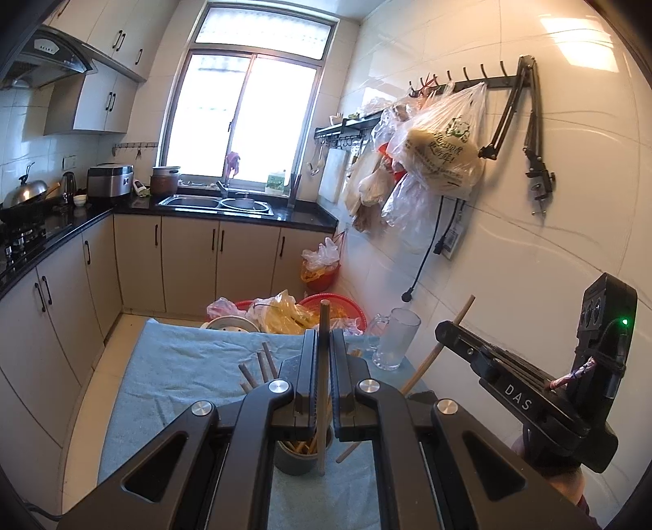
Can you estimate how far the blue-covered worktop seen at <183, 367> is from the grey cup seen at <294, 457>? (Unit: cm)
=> approx. 31.5cm
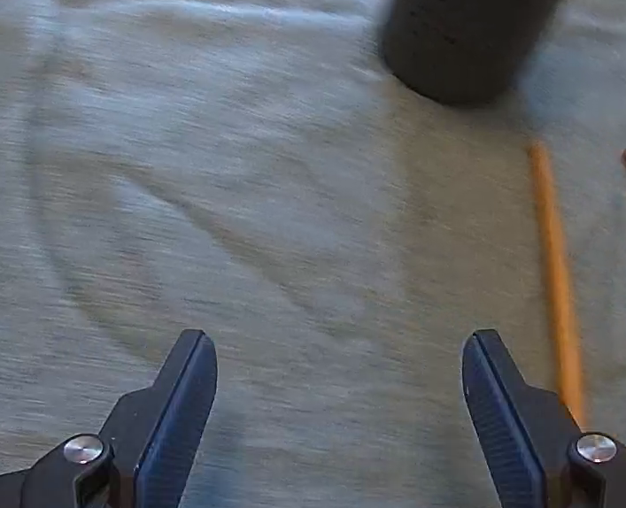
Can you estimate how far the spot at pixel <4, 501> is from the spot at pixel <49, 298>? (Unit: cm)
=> approx. 10.7cm
